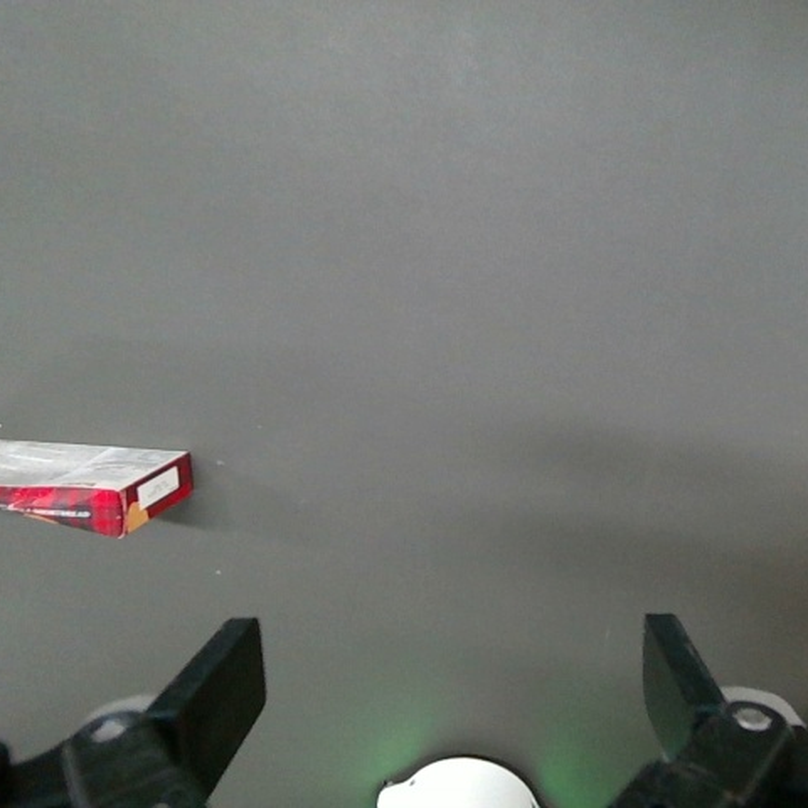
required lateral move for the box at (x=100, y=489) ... Left.
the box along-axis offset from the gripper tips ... 33.0 cm.
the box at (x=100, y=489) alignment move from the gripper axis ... 29.0 cm to the left, 6.1 cm down.
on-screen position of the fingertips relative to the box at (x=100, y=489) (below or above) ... Below.
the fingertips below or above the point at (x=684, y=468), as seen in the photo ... Below.
